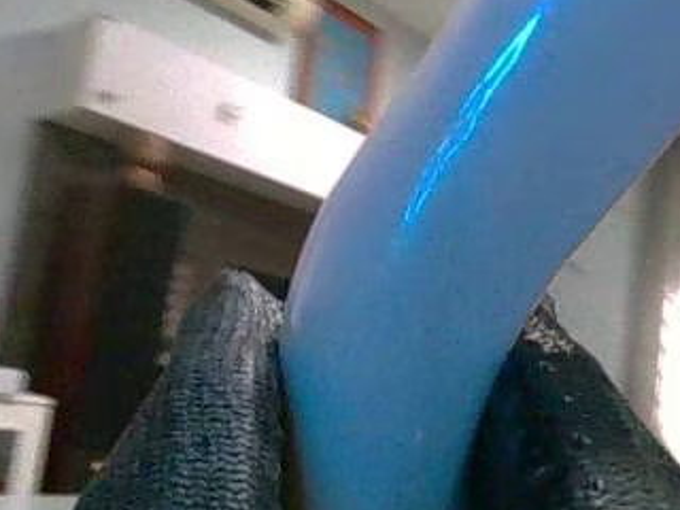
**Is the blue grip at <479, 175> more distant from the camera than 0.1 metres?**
no

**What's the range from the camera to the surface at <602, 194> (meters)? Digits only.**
0.077

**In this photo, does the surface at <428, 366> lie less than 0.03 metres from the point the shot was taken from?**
no

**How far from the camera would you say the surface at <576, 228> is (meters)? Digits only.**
0.077

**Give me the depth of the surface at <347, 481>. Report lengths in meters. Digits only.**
0.076

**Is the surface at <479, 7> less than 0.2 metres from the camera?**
yes

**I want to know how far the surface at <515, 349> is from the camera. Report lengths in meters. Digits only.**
0.079

